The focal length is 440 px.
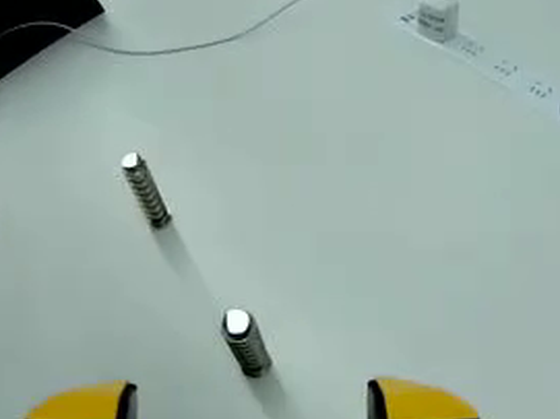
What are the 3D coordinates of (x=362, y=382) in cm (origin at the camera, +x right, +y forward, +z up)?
(4.3, 20.9, -8.9)

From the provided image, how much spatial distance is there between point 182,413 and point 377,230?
15.7cm

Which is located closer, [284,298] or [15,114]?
[284,298]

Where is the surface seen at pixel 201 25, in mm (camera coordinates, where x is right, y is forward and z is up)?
(-89, 462, 211)

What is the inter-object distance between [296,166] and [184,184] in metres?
0.081

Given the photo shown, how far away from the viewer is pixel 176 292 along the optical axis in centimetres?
25.4

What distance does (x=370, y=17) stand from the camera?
1.427ft

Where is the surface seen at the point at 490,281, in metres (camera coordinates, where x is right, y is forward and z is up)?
(0.125, 0.235, -0.044)

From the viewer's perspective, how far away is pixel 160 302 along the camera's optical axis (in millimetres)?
250

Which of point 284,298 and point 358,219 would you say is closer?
point 284,298

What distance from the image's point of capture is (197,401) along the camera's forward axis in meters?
0.210

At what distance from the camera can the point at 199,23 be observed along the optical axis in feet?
1.530

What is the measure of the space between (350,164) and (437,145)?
69mm

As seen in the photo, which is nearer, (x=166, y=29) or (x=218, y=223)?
(x=218, y=223)

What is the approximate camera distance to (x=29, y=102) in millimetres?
413

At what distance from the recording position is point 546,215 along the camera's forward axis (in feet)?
0.843

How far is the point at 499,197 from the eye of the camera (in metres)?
0.271

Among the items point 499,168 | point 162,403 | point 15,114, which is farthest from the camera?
point 15,114

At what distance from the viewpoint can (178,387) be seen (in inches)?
8.51

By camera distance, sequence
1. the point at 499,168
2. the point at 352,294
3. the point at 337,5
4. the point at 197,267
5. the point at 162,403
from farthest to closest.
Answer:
1. the point at 337,5
2. the point at 499,168
3. the point at 197,267
4. the point at 352,294
5. the point at 162,403

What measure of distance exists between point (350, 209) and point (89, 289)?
17.6 cm

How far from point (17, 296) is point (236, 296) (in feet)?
0.512

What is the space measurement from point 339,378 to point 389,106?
0.722 ft
